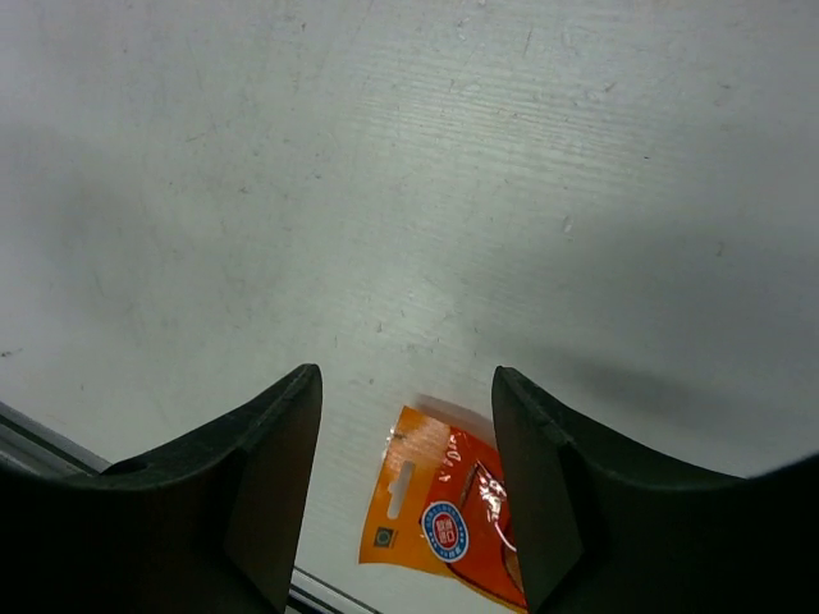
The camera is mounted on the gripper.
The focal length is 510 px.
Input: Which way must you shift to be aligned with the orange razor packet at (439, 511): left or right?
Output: Right
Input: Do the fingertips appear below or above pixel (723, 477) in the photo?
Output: Above
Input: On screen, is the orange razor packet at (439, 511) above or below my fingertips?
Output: Below
